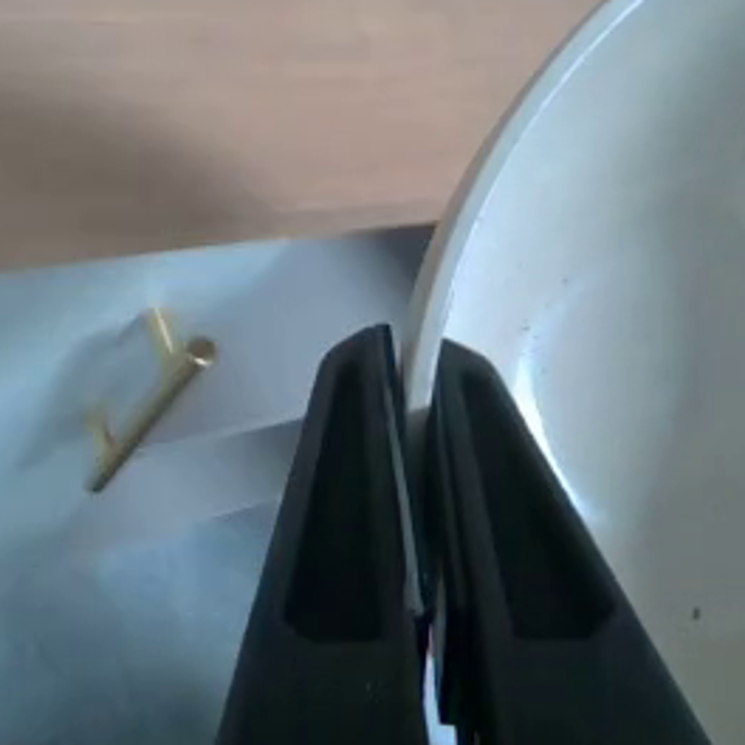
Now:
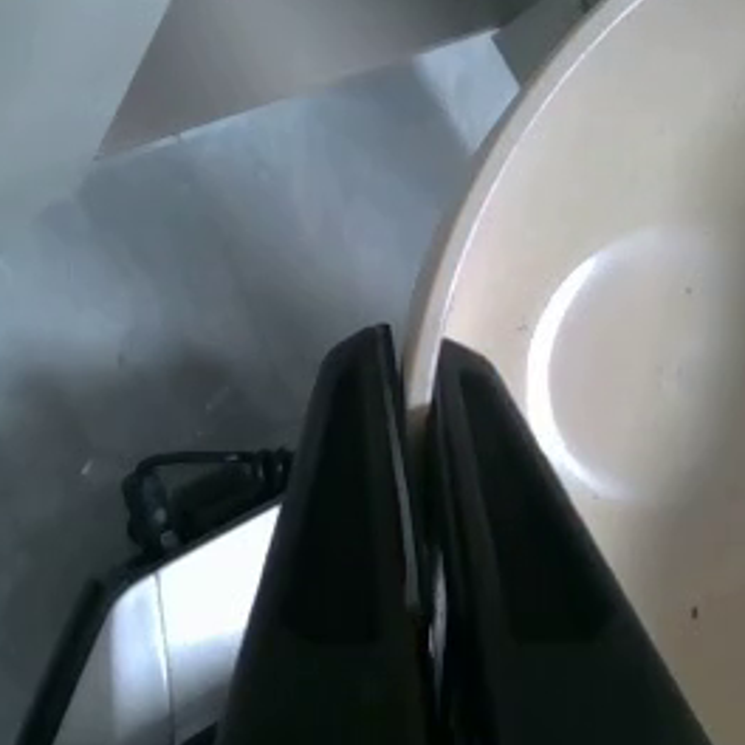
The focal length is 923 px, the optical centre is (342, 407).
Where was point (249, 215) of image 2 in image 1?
[138, 619]
